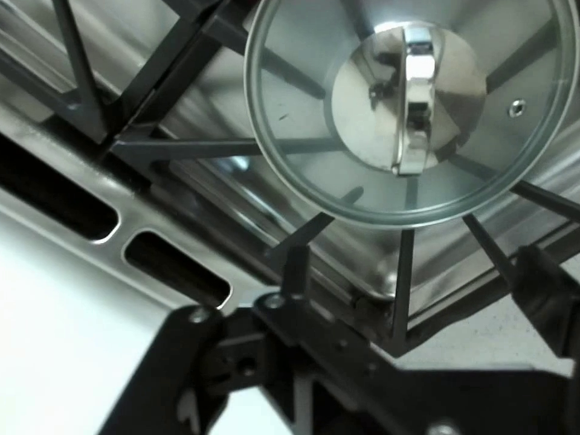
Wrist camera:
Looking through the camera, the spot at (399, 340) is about 354 millimetres away.
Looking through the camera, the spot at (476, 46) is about 225 millimetres away.
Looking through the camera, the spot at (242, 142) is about 270 millimetres away.
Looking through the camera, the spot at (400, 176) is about 264 millimetres away.
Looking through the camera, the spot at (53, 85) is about 280 millimetres away.
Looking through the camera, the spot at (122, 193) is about 291 millimetres away.
